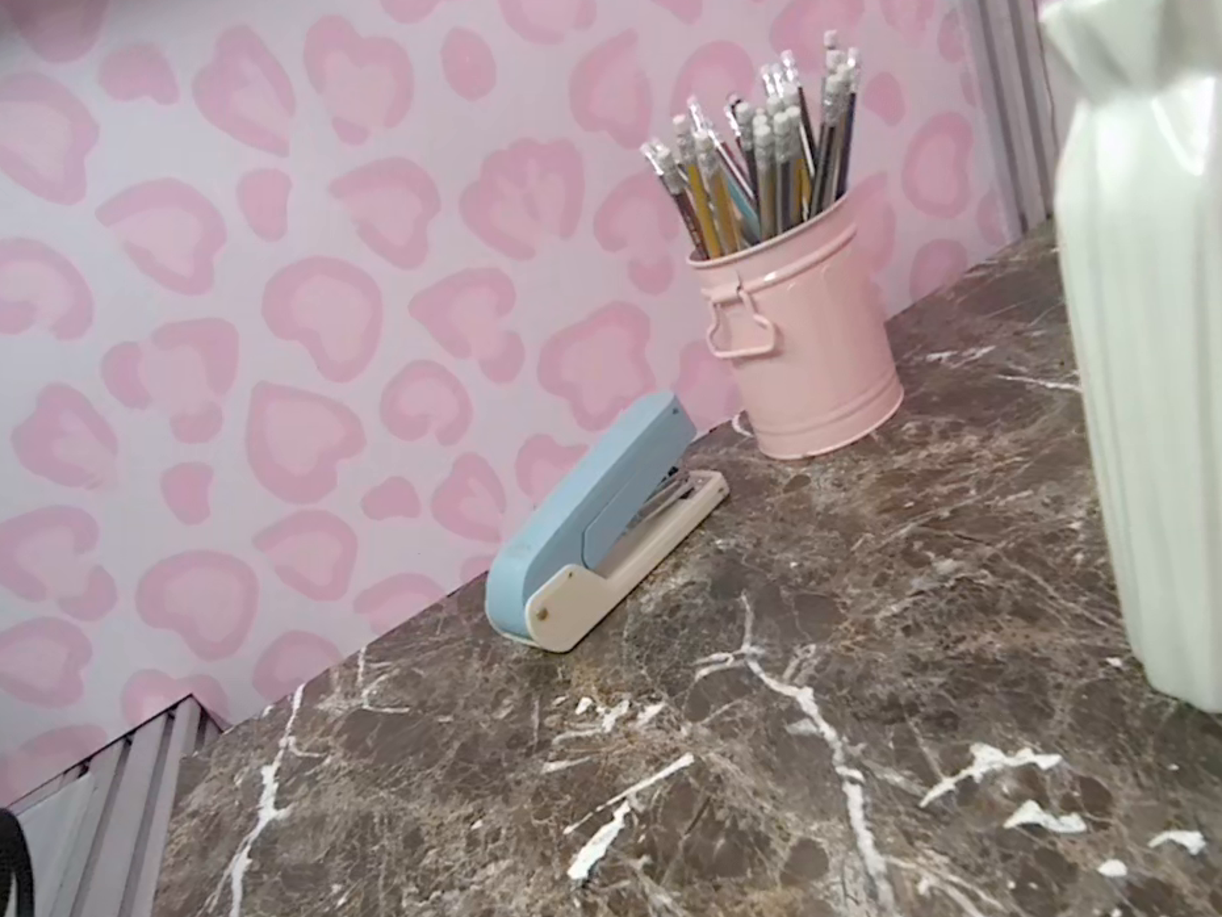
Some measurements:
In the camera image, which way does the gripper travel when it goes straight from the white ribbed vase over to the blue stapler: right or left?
left

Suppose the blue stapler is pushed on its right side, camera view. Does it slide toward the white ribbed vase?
no

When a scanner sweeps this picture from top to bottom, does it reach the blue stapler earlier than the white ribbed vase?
no

